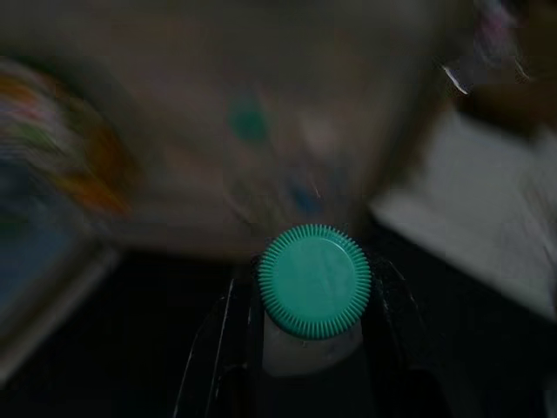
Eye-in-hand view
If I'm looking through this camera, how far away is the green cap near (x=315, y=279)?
Approx. 3.4 inches
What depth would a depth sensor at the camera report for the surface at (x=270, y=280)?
Approx. 3.4 inches
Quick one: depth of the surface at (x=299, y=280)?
Approx. 3.4 inches
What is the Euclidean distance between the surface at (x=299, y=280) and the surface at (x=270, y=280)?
Approx. 0.3 inches
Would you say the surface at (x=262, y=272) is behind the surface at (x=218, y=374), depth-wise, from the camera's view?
Yep
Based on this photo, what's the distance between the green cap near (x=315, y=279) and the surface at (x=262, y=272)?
Approx. 0.5 inches
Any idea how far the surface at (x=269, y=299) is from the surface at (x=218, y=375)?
Approx. 0.9 inches
